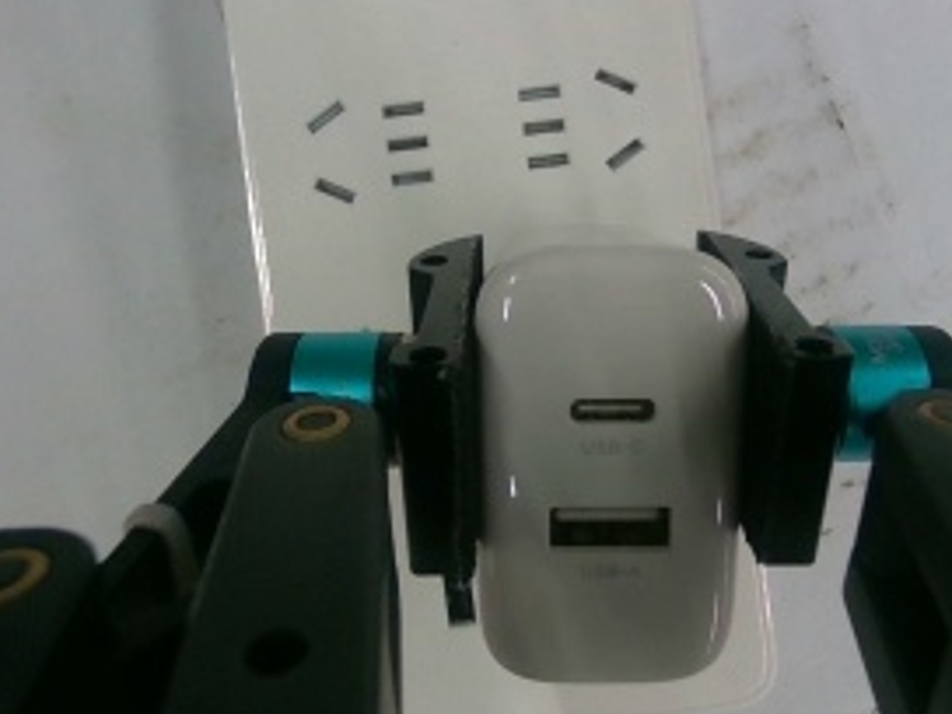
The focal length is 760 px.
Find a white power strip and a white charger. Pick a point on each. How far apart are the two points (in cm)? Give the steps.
White power strip: pixel (470, 89), depth ≈ 13.8 cm
White charger: pixel (607, 316), depth ≈ 9.4 cm
Gap in the image plane ≈ 4.8 cm
Depth gap = 13.8 − 9.4 = 4.4 cm
Straight-line distance = √(gap in the image plane² + depth gap²) = √(4.8² + 4.4²) = 6.5 cm
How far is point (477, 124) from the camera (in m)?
0.138
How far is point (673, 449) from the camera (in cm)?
9.6
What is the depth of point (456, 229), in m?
0.138
